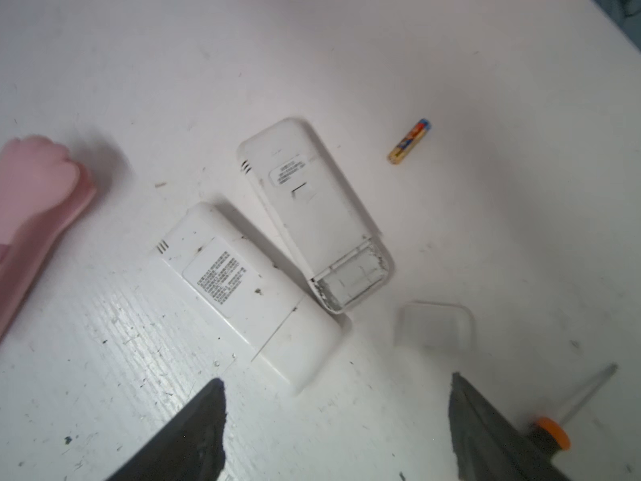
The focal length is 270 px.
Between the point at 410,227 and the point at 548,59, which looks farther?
the point at 548,59

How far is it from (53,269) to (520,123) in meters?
0.37

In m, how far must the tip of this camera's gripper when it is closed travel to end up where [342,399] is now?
0.11

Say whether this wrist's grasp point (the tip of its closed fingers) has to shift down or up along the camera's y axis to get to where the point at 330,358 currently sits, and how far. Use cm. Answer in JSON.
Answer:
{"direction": "down", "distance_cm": 2.8}

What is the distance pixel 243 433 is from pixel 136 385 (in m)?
0.08

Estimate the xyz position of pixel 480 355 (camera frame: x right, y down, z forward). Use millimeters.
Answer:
(118, 79, 191)

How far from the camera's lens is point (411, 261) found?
200mm

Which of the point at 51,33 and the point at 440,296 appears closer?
the point at 440,296

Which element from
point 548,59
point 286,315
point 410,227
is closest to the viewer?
point 286,315

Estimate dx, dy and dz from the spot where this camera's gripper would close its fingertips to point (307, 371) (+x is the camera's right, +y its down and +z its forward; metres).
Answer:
(-0.014, 0.030, 0.082)

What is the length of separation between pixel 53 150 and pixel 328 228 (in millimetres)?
173

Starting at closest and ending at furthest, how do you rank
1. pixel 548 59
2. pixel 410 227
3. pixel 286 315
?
pixel 286 315 → pixel 410 227 → pixel 548 59

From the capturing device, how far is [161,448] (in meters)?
0.07

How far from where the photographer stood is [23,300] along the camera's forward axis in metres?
0.19

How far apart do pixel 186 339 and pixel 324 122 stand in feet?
0.59

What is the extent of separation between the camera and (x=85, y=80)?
21.6 cm

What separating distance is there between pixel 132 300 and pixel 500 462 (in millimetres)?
214

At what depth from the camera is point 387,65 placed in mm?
225

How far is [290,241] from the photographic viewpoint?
0.19 m

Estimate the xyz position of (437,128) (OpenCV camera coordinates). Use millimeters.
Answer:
(98, -87, 217)

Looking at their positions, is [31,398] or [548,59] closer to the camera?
[31,398]

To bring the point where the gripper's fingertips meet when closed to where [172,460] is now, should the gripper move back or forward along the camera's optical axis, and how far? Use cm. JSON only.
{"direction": "back", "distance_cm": 2.7}

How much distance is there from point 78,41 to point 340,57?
20.3cm

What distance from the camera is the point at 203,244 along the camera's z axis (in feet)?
0.60

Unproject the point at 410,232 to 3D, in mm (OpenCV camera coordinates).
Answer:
(70, -6, 203)

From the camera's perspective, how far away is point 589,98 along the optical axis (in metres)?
0.23

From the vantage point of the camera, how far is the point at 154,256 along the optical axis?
198mm
